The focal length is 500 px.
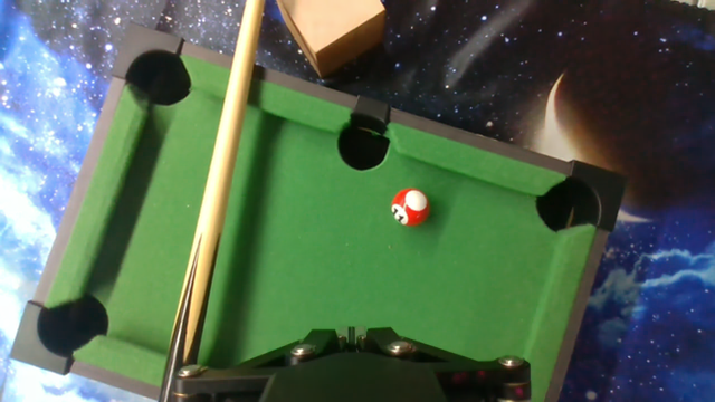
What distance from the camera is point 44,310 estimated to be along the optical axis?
32.0 cm

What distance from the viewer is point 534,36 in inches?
15.92

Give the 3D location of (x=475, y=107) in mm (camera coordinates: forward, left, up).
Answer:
(395, -89, 69)

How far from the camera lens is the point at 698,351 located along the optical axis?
0.395 metres

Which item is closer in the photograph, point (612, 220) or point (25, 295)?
point (612, 220)

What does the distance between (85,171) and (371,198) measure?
18.6cm

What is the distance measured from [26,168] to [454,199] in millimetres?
330

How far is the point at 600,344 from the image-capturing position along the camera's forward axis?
0.394m

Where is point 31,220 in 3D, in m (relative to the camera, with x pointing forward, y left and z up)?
(0.393, 0.255, -0.019)

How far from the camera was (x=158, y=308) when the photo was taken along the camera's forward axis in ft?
1.108

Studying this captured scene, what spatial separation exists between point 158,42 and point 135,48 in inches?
0.57

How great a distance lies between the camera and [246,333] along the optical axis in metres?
0.338

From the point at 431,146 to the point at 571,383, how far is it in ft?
0.723

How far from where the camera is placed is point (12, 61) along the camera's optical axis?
39.8 centimetres

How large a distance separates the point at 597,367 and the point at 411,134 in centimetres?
23.7

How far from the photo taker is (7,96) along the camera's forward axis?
15.61 inches

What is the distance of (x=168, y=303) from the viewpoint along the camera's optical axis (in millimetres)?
338

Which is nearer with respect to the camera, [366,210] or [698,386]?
[366,210]

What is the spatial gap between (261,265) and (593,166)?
0.749 feet

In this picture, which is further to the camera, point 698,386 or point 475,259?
point 698,386

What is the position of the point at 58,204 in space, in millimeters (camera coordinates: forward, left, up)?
(395, 235, -7)
